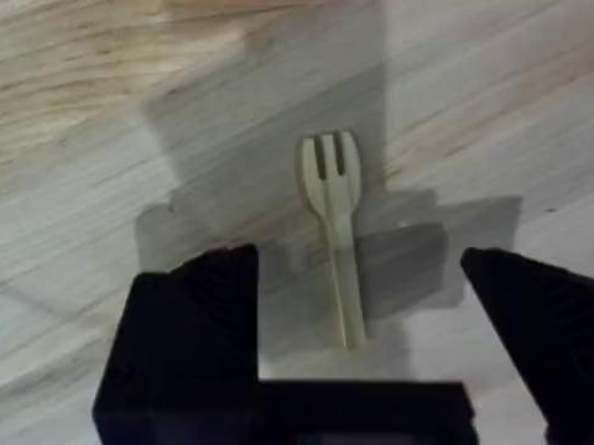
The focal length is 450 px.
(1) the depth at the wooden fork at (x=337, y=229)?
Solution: 21.5 cm
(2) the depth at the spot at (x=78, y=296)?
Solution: 20.6 cm
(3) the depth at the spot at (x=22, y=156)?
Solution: 18.0 cm
